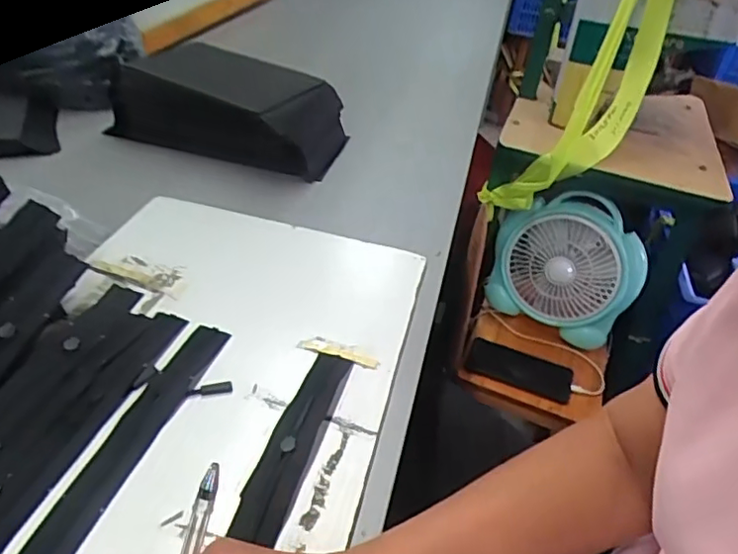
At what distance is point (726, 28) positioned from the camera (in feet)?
2.72

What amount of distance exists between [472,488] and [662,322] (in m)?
0.78

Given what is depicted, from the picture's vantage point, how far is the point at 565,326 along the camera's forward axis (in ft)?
3.36

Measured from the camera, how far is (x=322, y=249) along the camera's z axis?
2.114 feet

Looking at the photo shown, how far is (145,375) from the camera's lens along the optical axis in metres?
0.47

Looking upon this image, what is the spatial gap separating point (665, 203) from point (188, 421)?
31.11 inches

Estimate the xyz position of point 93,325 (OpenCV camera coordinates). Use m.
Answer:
(-0.229, 0.041, 0.500)

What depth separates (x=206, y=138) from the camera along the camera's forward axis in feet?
2.43

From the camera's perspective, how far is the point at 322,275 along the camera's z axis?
0.66 metres

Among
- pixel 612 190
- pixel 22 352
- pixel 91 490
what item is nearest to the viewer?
pixel 91 490

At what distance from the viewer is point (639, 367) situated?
3.421ft

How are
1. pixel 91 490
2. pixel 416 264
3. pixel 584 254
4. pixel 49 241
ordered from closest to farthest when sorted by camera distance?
pixel 91 490 < pixel 49 241 < pixel 416 264 < pixel 584 254

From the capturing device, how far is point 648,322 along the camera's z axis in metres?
1.01

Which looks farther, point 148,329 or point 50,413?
point 148,329

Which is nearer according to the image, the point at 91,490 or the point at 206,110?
the point at 91,490

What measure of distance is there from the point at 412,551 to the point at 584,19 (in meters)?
0.89

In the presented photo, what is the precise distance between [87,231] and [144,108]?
222mm

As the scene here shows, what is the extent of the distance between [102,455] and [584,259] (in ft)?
2.63

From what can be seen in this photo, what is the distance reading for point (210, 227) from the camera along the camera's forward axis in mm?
641

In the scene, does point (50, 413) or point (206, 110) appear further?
point (206, 110)

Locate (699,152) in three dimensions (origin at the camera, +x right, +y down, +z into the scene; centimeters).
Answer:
(52.6, -19.7, 95.6)

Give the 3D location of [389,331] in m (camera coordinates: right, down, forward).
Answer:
(0.024, 0.064, 0.697)

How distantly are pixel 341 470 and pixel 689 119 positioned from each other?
102.4cm
